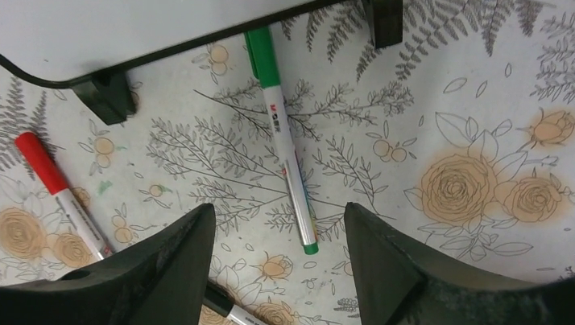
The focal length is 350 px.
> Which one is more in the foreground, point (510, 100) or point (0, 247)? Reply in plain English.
Pretty sure it's point (510, 100).
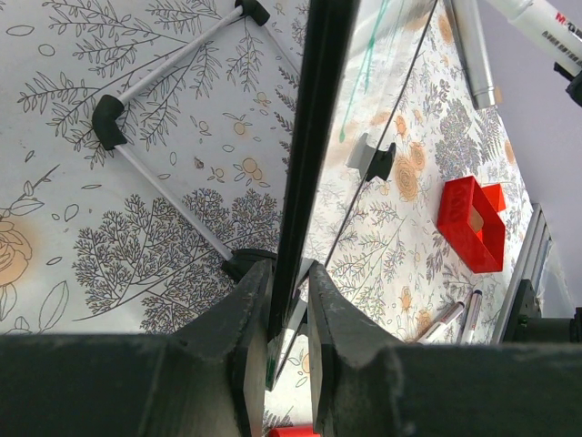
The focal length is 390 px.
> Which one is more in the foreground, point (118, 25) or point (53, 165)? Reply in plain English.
Pretty sure it's point (53, 165).
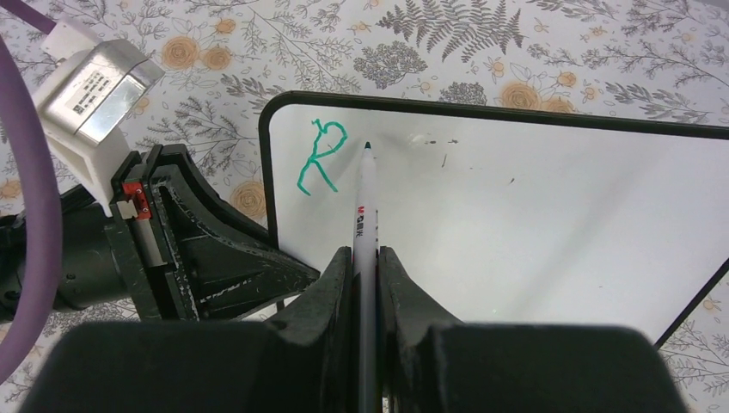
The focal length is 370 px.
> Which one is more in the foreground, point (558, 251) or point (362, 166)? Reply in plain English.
Pretty sure it's point (362, 166).
